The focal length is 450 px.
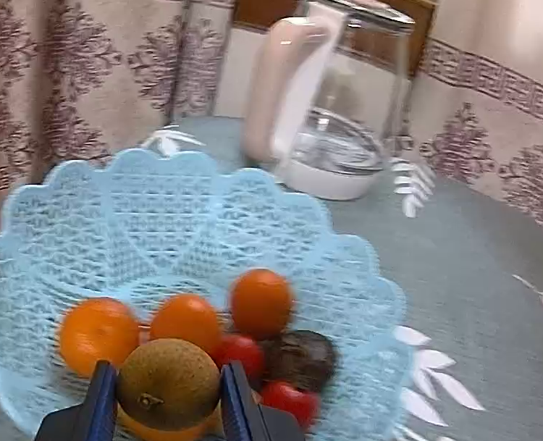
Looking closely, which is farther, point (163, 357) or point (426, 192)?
point (426, 192)

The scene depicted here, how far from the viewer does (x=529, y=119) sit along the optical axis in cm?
56.9

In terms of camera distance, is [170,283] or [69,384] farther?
[170,283]

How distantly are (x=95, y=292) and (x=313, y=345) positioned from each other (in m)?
0.123

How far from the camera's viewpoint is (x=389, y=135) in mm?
483

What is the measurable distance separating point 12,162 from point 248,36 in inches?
16.43

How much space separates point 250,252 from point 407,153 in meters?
0.380

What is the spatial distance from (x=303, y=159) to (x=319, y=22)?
0.130m

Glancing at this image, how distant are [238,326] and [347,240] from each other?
0.086 m

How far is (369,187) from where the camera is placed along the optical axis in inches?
18.08

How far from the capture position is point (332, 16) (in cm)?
35.4

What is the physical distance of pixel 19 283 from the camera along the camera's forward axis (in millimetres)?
189

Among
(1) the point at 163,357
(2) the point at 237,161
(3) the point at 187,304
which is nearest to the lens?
(1) the point at 163,357

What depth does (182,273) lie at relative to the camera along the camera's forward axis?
27.1 cm

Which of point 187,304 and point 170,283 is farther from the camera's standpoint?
point 170,283

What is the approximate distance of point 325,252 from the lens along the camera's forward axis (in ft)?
0.905

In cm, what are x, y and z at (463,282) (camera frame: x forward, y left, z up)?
(37.5, -17.6, -5.1)

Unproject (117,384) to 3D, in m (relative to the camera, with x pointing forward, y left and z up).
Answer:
(0.104, 0.038, -0.042)

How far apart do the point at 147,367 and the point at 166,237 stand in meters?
0.174

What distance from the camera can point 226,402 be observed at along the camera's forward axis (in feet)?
0.334

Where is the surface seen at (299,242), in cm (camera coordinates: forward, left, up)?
(28.3, -1.8, -1.4)

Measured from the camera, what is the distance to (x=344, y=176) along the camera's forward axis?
42.5 cm

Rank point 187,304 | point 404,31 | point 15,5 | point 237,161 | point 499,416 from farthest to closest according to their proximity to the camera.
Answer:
1. point 15,5
2. point 237,161
3. point 404,31
4. point 499,416
5. point 187,304
